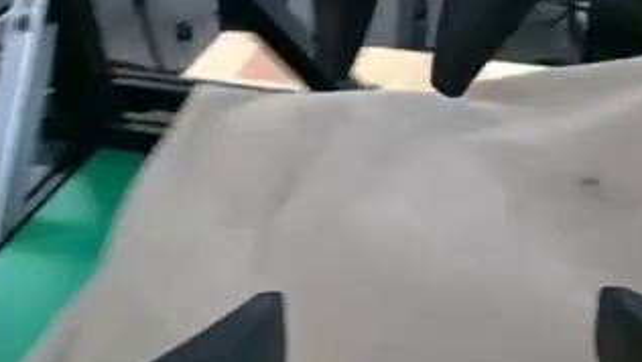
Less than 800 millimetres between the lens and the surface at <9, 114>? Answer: Yes
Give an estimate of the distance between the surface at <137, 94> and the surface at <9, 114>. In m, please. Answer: 0.112 metres
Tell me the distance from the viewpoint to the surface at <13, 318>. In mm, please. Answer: 365 millimetres
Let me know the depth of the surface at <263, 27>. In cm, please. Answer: 39.8 centimetres
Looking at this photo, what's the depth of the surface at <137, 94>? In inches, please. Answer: 19.4 inches
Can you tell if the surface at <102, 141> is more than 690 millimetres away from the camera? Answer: No
